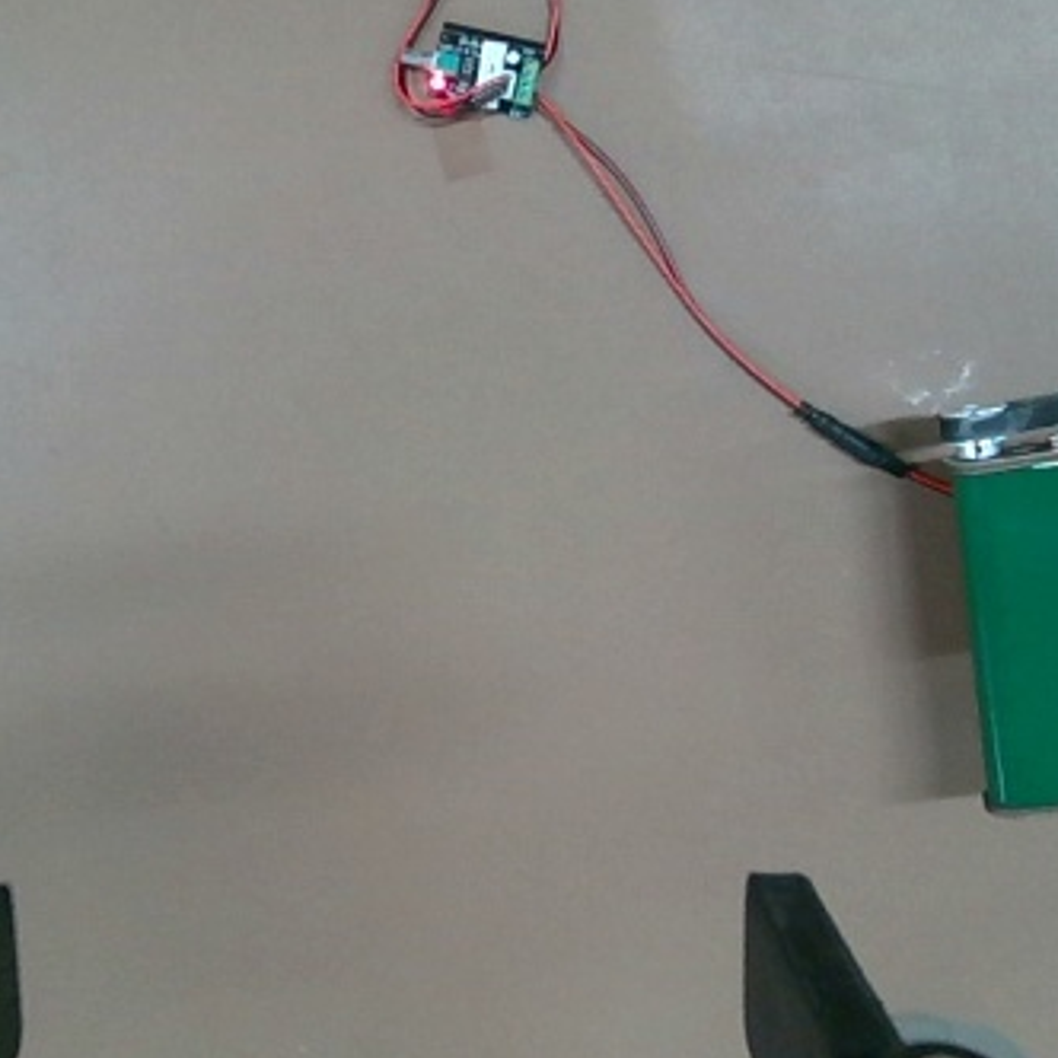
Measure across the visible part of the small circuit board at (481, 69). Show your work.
Actual size: about 4.9 cm
Edges: (434, 59), (536, 82)
Size in the image = sqrt((536 - 434)^2 + (82 - 59)^2) = 105 px
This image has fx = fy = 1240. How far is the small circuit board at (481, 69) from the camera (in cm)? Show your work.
Depth = focal length * actual size / size in the image = 1240 * 4.9 / 105 = 57.9 cm
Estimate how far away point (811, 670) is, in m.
0.602
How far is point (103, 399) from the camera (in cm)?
61.2
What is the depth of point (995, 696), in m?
0.530
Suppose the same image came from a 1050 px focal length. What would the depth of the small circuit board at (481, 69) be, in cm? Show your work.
Depth = focal length * actual size / size in the image = 1050 * 4.9 / 105 = 49.0 cm
